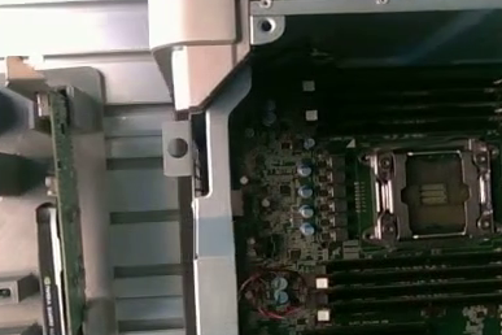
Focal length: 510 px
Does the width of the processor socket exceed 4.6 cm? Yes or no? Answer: Yes.
